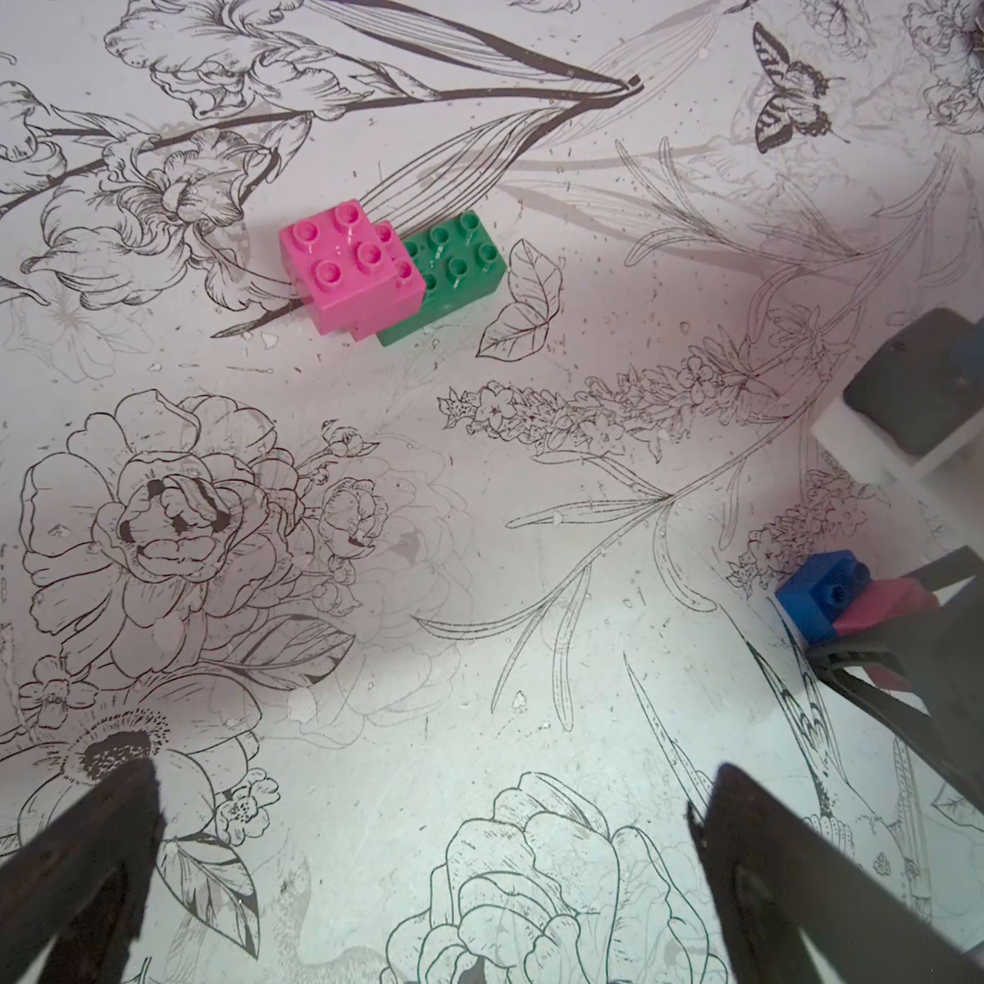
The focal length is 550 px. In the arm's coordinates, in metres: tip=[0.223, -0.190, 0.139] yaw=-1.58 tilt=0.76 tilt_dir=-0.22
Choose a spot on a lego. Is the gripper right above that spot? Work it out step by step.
Lego: pixel (347, 261)
Spot straight below the gripper: (371, 710)
Offset right in the picture ≈ -0.017 m
Offset up in the picture ≈ 0.144 m
Picture right, in the arm's axes = (cos(yaw), sin(yaw)) = (cos(-1.58), sin(-1.58)) = (-0.009, -1.000)
Picture up, in the arm's axes = (-sin(yaw), cos(yaw)) = (1.000, -0.009)
Move = offset right * picture right + offset up * picture up = -0.017 * (-0.009, -1.000) + 0.144 * (1.000, -0.009) = (0.144, 0.016) m
Target = tip + move = (0.223, -0.190) + (0.144, 0.016) = (0.367, -0.174) m
Length of the move = sqrt(0.144^2 + 0.016^2) = 0.145 m
Lined up (within 0.02 m)? 0.145 >= 0.02, so no
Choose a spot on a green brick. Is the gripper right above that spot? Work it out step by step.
Green brick: pixel (456, 257)
Spot straight below the gripper: (371, 710)
Offset right in the picture ≈ 0.030 m
Offset up in the picture ≈ 0.175 m
Picture right, in the arm's axes = (cos(yaw), sin(yaw)) = (cos(-1.58), sin(-1.58)) = (-0.009, -1.000)
Picture up, in the arm's axes = (-sin(yaw), cos(yaw)) = (1.000, -0.009)
Move = offset right * picture right + offset up * picture up = 0.030 * (-0.009, -1.000) + 0.175 * (1.000, -0.009) = (0.175, -0.032) m
Target = tip + move = (0.223, -0.190) + (0.175, -0.032) = (0.398, -0.222) m
Length of the move = sqrt(0.175^2 + (-0.032)^2) = 0.178 m
Lined up (within 0.02 m)? 0.178 >= 0.02, so no
